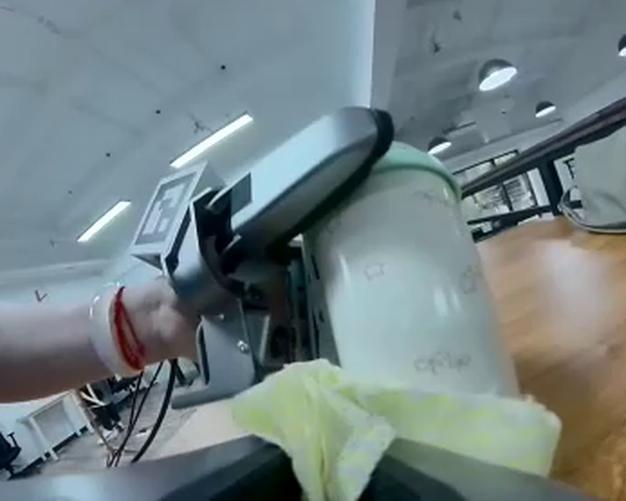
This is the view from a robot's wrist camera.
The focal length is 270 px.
Looking at this photo, what's the depth of the spot at x=331, y=480? Answer in a sentence.
=> The z-distance from the camera to the spot at x=331, y=480 is 0.070 m.
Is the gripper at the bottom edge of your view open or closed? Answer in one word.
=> Closed
What depth would a depth sensor at the camera report for the spot at x=363, y=426? Answer in a sentence.
=> In this image, the depth of the spot at x=363, y=426 is roughly 0.077 m.
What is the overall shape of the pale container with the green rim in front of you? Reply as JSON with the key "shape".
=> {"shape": "cylindrical"}
In this image, which is closer: the spot at x=226, y=89 or the spot at x=251, y=300? Answer in a sentence.
=> Between the spot at x=226, y=89 and the spot at x=251, y=300, the one that comes first in depth is the spot at x=251, y=300.
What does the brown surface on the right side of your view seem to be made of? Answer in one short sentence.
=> It seems to be made of wood.
please estimate depth for the spot at x=248, y=236
Answer in a sentence.
=> In camera coordinates, the spot at x=248, y=236 has a depth of 0.124 m.
